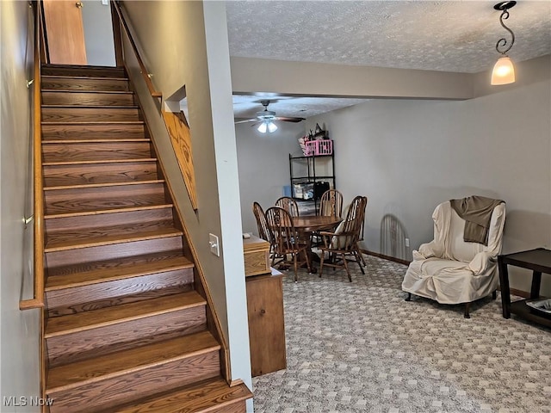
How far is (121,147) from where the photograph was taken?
3352 millimetres

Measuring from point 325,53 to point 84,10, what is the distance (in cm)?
443

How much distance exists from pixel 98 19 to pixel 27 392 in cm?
576

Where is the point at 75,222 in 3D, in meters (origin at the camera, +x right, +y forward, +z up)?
(-1.39, 2.70, -0.11)

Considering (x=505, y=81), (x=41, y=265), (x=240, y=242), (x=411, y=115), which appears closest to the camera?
(x=41, y=265)

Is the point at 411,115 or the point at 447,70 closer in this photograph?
the point at 447,70

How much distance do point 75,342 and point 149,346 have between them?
1.24 feet

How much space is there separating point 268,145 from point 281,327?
5.02m

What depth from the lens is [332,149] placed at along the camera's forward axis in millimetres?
6645

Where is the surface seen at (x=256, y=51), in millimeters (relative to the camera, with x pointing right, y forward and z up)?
(-146, 2938, 1175)

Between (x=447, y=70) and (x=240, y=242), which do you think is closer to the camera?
(x=240, y=242)

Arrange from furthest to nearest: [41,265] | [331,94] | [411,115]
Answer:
[411,115] → [331,94] → [41,265]

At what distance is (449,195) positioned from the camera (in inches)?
182

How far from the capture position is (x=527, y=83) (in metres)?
3.68

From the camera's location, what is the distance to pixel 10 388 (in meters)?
1.21

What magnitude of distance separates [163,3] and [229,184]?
58.6 inches

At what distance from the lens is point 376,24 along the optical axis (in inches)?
98.0

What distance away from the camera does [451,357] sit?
9.15ft

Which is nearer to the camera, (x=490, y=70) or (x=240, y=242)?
(x=240, y=242)

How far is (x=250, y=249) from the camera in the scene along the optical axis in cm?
261

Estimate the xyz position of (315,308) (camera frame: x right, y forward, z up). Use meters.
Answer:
(0.40, 3.90, -1.02)

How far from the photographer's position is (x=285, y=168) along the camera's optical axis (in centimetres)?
748

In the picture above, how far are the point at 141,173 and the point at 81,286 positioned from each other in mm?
1222
